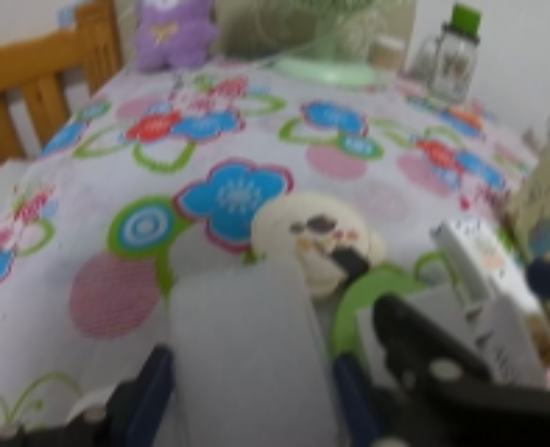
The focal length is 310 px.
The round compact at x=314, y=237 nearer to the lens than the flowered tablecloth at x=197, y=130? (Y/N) Y
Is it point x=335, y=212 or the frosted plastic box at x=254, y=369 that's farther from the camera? Point x=335, y=212
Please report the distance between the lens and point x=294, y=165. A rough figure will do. 25 cm
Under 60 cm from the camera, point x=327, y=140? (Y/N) Y
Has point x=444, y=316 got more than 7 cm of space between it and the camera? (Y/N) Y
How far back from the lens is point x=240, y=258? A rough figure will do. 18 cm
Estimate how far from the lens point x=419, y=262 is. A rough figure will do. 19 cm
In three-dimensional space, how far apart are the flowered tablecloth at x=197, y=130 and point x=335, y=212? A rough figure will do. 16 cm
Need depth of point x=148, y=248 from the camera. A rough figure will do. 18 cm
